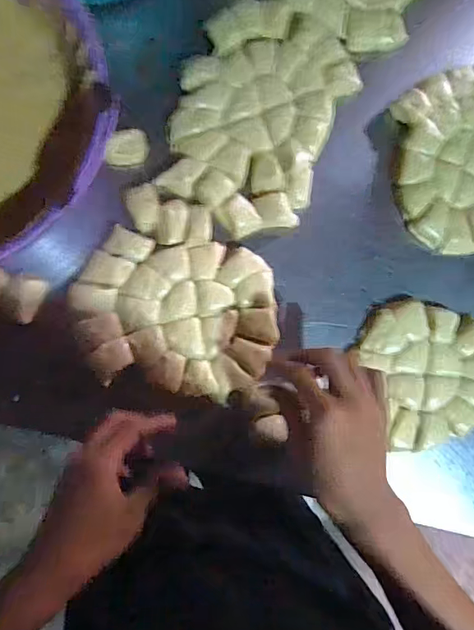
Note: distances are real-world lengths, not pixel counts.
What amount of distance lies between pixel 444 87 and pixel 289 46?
177 mm

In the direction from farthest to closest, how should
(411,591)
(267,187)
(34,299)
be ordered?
1. (267,187)
2. (34,299)
3. (411,591)

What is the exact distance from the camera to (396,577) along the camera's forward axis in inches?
13.50

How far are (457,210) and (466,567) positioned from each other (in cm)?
135.7

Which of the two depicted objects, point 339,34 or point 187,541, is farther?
point 339,34

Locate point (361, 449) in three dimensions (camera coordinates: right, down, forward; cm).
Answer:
(9.8, 10.6, 36.7)

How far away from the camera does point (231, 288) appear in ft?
1.523

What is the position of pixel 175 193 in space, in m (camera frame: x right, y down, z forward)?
(-0.062, -0.122, 0.466)

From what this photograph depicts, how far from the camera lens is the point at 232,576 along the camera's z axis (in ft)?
1.304

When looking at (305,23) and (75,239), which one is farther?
(305,23)

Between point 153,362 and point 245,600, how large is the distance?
0.718 ft

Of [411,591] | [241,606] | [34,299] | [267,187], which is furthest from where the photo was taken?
[267,187]

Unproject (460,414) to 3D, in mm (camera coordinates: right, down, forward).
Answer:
(241, 108, 506)

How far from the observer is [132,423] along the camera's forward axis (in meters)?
0.389

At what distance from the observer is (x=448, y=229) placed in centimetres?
51.7

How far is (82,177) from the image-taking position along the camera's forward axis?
0.359 m

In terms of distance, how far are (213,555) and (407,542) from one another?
0.538 feet

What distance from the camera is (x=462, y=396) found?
0.507m

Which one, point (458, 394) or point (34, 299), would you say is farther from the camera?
point (458, 394)

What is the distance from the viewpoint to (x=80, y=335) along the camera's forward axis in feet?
1.432

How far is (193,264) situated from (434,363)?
27.8cm

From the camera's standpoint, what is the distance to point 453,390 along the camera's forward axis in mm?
505

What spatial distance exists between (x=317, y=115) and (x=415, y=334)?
252 mm
